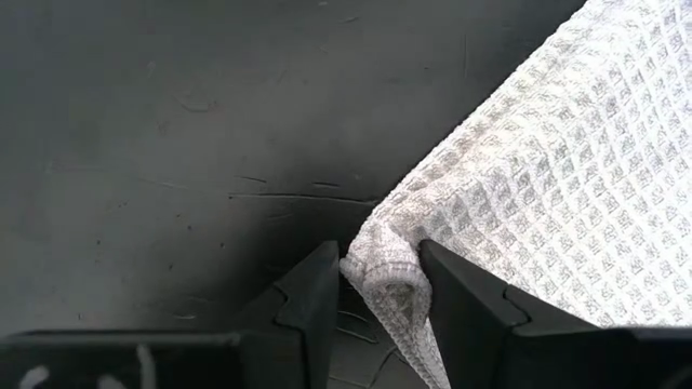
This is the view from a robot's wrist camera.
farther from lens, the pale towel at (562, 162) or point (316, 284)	pale towel at (562, 162)
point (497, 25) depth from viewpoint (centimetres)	11
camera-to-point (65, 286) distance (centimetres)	10
